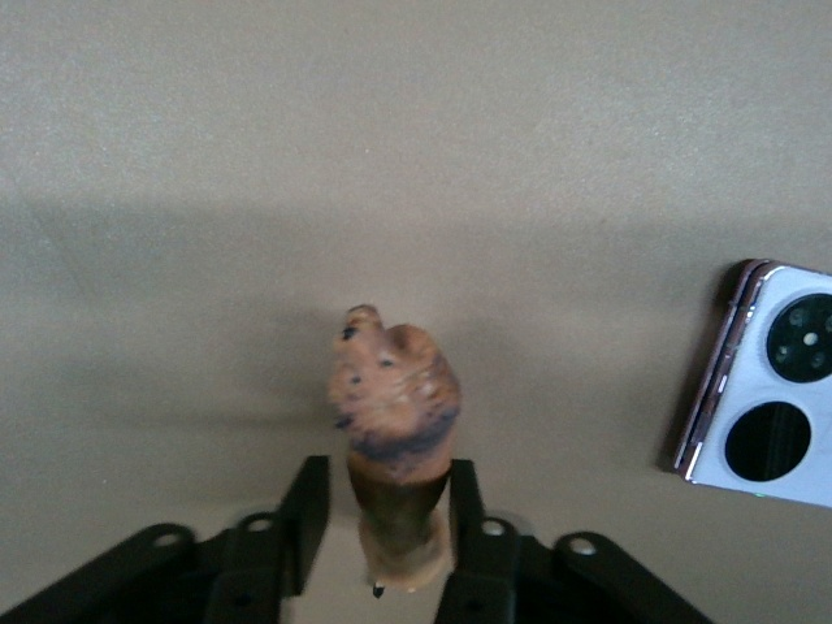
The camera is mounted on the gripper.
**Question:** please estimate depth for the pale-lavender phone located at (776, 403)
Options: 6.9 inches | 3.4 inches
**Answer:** 6.9 inches

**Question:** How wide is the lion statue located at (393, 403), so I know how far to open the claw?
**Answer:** 1.1 inches

